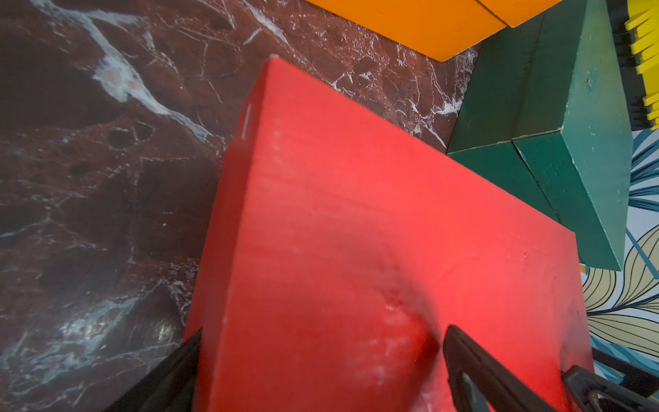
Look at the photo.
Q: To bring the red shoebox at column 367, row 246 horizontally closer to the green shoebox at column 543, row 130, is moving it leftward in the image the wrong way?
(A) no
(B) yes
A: B
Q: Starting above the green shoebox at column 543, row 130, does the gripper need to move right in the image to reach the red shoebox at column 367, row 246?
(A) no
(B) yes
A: A
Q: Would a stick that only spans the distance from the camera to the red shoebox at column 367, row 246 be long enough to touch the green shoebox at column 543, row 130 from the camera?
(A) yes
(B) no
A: B
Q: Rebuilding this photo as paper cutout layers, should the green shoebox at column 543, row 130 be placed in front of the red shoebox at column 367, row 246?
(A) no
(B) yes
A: A
